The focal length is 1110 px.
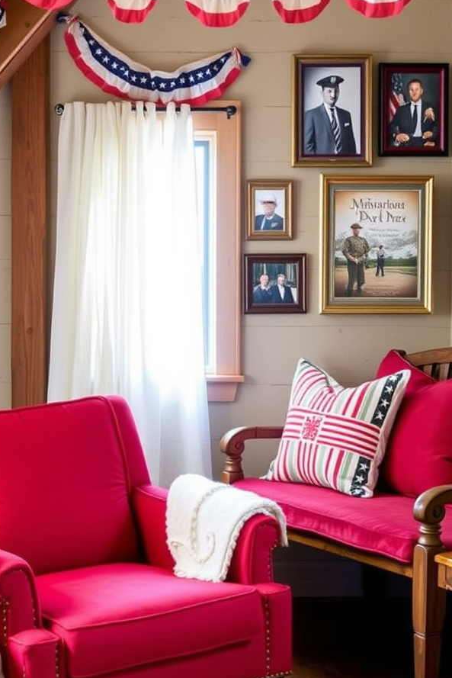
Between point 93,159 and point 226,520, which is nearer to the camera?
point 226,520

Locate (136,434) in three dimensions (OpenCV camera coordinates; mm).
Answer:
(-299, 317, 3695)

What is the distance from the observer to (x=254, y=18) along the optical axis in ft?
15.2

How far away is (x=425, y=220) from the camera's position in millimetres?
4624

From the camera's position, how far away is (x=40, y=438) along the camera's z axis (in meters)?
3.45

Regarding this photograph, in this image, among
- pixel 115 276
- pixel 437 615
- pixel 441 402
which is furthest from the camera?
pixel 115 276

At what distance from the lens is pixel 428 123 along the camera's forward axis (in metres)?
4.61

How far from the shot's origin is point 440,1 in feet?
15.2

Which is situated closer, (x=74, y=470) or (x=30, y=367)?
(x=74, y=470)

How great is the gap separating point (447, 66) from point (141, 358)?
177 cm

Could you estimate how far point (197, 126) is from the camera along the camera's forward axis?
4.64 m

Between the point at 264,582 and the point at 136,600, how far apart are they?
0.43 metres

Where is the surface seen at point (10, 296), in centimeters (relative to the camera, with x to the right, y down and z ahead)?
(-91, -18, 466)

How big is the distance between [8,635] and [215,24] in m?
1.77

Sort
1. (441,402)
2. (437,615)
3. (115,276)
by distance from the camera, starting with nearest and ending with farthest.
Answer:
(437,615)
(441,402)
(115,276)

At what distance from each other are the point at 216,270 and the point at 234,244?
0.13m

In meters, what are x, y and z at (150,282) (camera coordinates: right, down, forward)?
(-0.31, -0.23, 4.58)

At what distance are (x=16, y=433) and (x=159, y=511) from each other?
1.68 feet

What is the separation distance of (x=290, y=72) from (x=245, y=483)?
5.69ft

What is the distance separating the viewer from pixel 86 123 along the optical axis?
4567mm

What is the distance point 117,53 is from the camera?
4562 mm

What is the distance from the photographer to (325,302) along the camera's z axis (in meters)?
4.67

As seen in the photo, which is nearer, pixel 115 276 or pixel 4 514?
pixel 4 514
